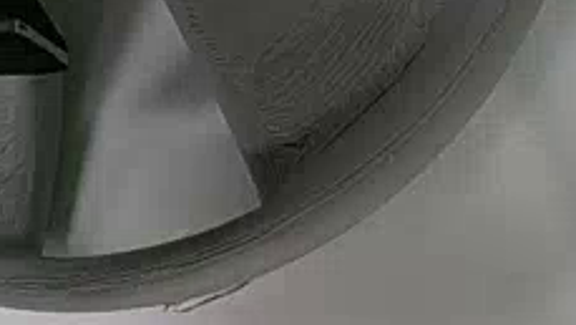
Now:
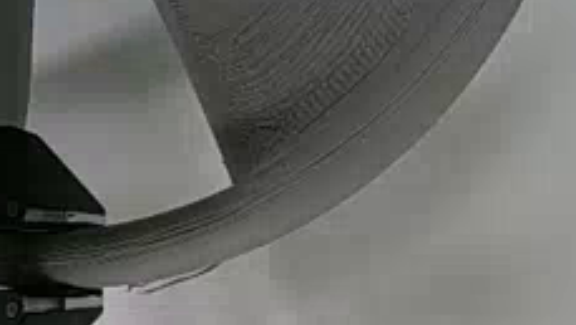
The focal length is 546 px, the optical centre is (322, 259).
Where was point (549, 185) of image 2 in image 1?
out of view
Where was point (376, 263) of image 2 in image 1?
out of view
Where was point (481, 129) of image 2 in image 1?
out of view
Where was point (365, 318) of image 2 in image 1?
out of view
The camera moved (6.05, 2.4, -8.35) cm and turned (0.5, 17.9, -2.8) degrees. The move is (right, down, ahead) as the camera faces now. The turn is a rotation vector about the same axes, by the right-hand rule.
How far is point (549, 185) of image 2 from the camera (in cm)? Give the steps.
Same point in image 1: out of view, so can't triangulate
Estimated depth ≈ 31.0 cm
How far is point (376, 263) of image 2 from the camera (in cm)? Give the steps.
Same point in image 1: out of view, so can't triangulate
Estimated depth ≈ 28.8 cm
